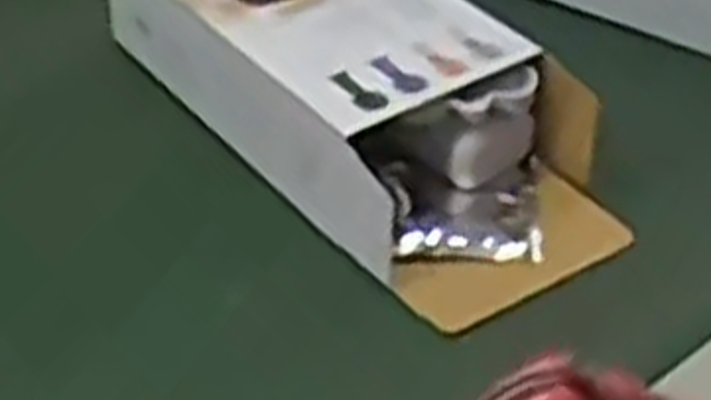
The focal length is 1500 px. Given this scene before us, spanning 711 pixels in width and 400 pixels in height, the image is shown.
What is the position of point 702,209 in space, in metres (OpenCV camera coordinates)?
(0.163, 0.005, 0.699)

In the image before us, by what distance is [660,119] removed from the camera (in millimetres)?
696

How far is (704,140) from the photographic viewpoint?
68.8cm

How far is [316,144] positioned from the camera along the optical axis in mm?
565

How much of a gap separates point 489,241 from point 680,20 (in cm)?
17.8

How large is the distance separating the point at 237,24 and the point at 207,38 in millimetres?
16

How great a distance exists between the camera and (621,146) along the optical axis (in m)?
0.71

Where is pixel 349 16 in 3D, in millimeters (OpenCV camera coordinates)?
(-2, -76, 623)

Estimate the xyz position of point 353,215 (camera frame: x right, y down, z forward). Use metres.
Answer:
(-0.001, 0.006, 0.564)

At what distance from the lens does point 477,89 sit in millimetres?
579

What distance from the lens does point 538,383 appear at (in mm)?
317

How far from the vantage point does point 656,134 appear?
0.70 m

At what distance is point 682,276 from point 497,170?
159 mm

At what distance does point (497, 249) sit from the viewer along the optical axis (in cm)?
57.3

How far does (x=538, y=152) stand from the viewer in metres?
0.62

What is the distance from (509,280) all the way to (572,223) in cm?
4.6

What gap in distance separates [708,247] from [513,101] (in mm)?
167
